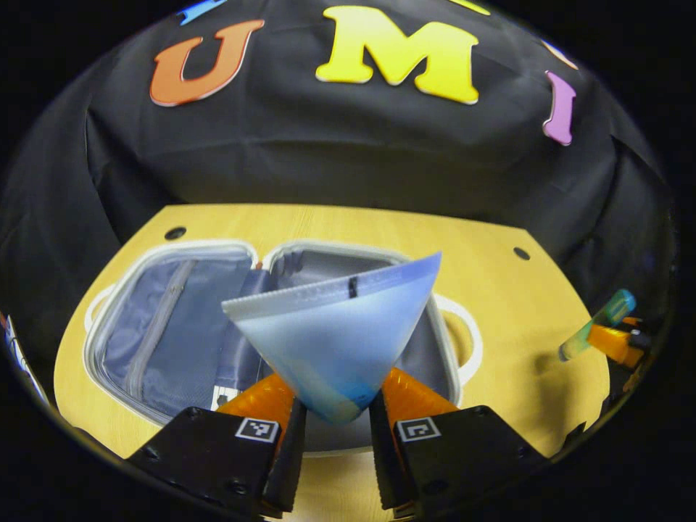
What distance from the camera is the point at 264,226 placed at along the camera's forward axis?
1.444 feet

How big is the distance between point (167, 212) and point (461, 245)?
29.50 inches

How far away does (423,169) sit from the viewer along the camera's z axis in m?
0.44

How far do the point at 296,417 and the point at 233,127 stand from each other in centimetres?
54.6

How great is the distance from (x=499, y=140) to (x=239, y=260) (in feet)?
1.94

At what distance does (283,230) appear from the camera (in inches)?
17.07

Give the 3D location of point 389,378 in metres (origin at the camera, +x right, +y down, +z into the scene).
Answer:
(0.024, 0.076, 0.114)

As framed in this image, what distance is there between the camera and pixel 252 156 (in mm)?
421

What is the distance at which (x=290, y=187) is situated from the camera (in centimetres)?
47.7

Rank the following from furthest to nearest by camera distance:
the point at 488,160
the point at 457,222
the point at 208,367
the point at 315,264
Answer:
1. the point at 457,222
2. the point at 488,160
3. the point at 315,264
4. the point at 208,367

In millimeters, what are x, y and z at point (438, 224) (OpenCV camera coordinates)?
(214, -98, 505)

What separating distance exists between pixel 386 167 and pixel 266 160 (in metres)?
0.26

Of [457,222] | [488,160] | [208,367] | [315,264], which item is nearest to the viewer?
[208,367]

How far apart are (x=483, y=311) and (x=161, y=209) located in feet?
2.69

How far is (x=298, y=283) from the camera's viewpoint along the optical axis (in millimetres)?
315

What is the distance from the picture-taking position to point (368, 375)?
80mm

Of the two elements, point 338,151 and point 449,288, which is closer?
point 449,288

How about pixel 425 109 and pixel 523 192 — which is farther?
pixel 523 192

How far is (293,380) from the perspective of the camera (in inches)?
3.00

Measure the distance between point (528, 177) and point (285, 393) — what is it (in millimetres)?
681

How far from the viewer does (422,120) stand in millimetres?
366

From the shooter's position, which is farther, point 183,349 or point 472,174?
point 472,174

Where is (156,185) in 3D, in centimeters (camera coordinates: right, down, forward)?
(-52.2, -23.7, 43.5)
